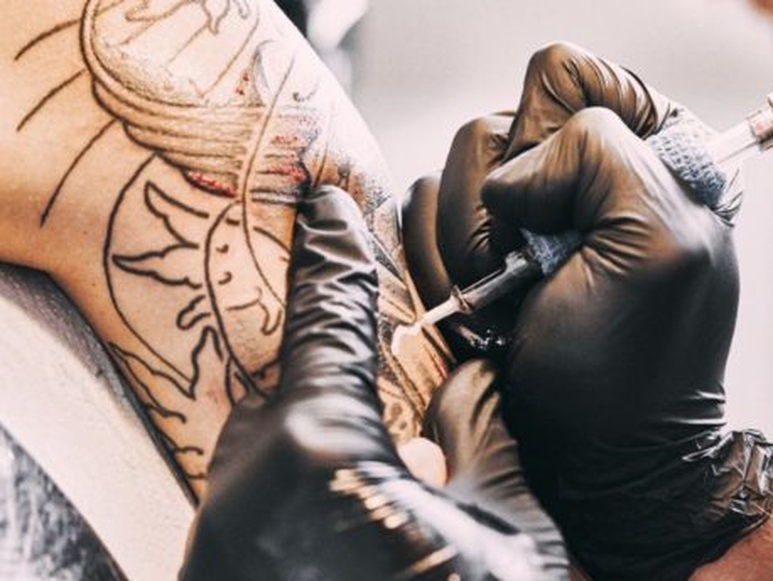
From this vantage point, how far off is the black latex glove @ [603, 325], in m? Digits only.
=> 0.337
